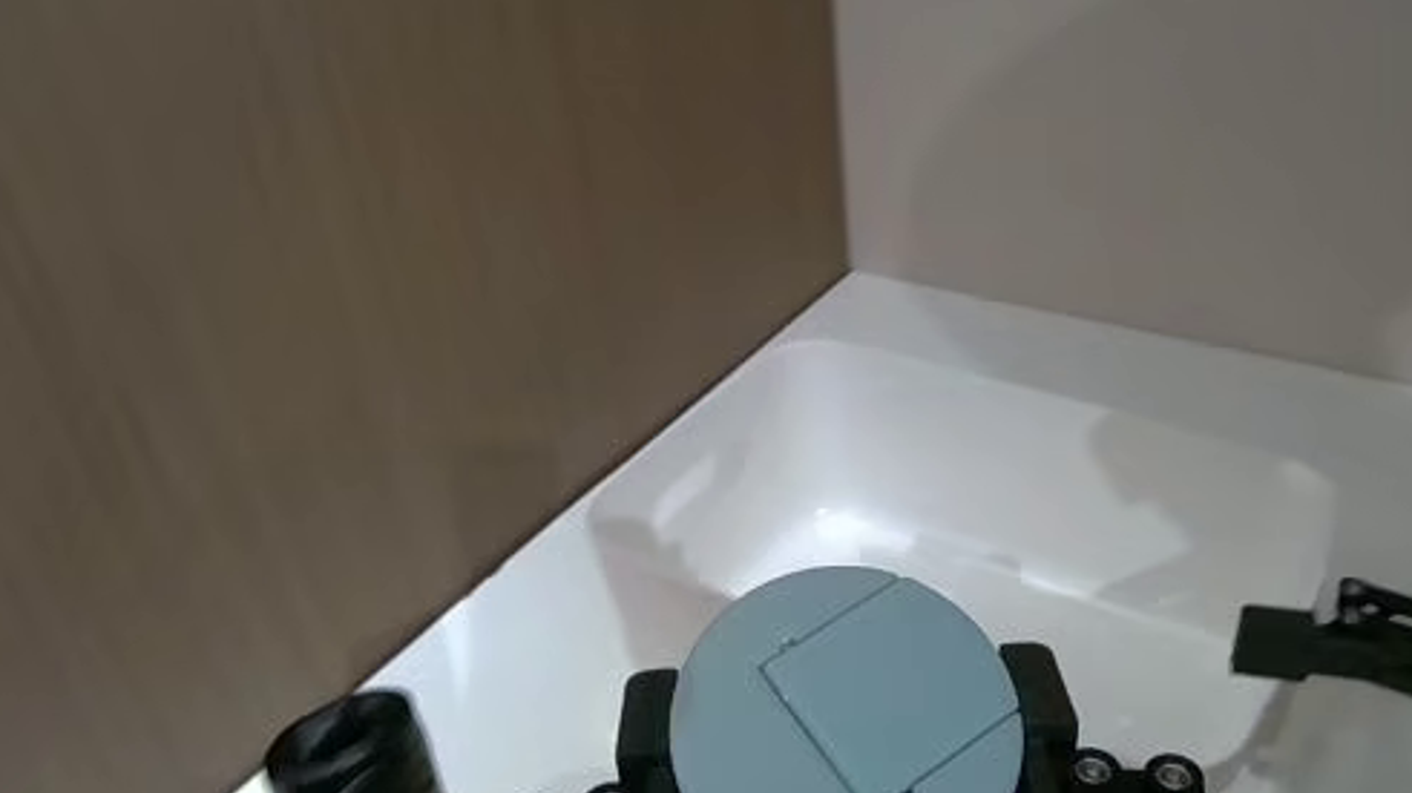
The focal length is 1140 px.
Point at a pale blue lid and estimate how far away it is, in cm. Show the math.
Location: (844, 722)
Edge pixels: (675, 763), (1020, 740)
Apparent size = sqrt((1020 - 675)^2 + (763 - 740)^2) = 346 px
Real size: about 5.0 cm
Depth = focal length * real size / apparent size = 1140 * 5.0 / 346 = 16.5 cm
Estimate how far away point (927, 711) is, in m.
0.167
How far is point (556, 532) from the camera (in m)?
0.687
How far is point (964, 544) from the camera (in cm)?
63.4
